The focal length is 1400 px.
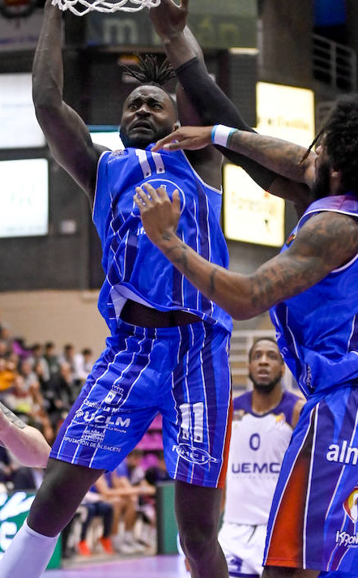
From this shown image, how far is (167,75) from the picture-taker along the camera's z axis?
5371 millimetres

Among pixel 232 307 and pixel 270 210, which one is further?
pixel 270 210

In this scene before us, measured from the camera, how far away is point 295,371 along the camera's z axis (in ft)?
14.1

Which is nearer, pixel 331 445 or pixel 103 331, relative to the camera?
pixel 331 445

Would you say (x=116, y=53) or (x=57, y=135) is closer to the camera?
(x=57, y=135)

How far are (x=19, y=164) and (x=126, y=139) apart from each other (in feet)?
63.0

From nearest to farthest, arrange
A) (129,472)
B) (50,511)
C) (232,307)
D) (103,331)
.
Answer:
(232,307)
(50,511)
(129,472)
(103,331)

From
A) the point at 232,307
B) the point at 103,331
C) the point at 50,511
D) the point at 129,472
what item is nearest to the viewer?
the point at 232,307

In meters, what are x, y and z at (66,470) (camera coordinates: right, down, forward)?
(-0.38, 0.61, 4.66)

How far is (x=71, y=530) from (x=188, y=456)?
39.7ft

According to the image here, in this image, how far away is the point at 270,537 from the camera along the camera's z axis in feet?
13.0

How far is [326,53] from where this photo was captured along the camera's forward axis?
98.6ft

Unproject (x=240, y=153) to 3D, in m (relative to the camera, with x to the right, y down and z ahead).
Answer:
(0.20, -0.44, 4.58)

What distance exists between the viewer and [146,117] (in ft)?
16.6

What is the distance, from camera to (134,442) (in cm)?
474

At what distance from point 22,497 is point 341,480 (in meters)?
10.6

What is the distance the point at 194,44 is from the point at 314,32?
25.6 m

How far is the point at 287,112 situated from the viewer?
86.0 feet

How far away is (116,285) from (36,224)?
19.3m

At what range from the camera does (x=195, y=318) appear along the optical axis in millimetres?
4823

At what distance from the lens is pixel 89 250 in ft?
78.9

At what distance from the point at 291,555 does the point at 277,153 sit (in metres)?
1.32

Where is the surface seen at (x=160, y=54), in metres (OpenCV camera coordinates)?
(-0.29, -3.75, 22.41)
